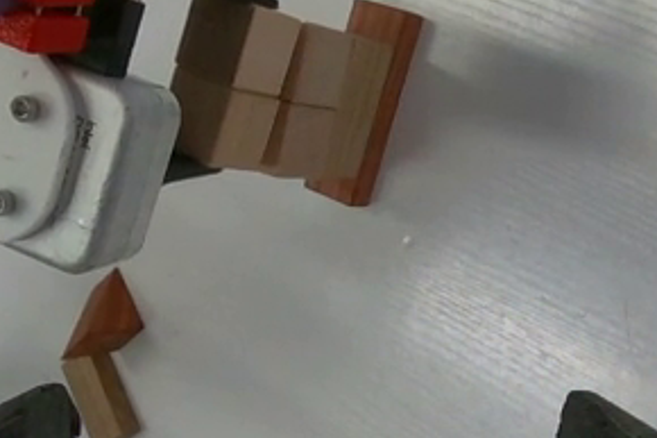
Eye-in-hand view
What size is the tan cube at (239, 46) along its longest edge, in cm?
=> 4.2 centimeters
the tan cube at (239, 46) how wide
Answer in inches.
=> 1.1 inches
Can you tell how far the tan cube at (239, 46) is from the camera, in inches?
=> 12.4 inches
